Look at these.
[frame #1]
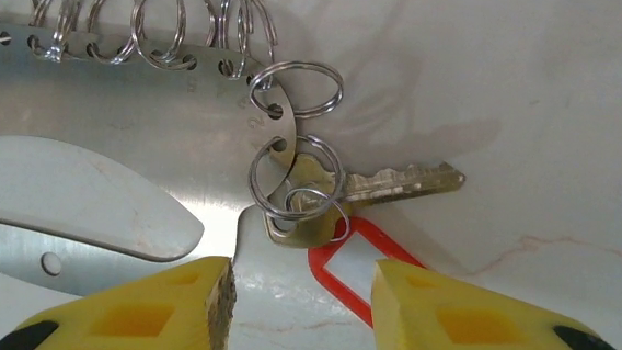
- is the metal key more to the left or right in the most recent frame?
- Right.
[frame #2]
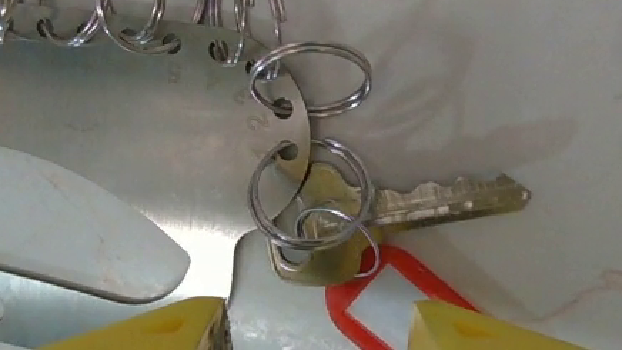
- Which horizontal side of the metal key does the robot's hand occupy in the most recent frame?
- Left.
